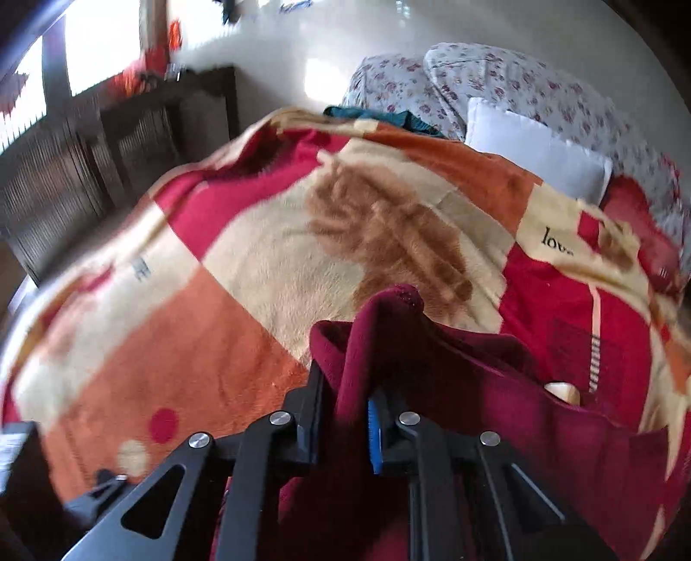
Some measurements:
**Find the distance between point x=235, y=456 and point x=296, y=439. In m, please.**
Straight line: 0.020 m.

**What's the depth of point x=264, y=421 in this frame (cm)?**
7.5 cm.

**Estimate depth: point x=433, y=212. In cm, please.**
Depth: 24.2 cm.

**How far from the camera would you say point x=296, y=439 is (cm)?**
About 7.3 cm from the camera.

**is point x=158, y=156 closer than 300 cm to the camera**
Yes

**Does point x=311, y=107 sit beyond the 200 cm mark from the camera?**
No

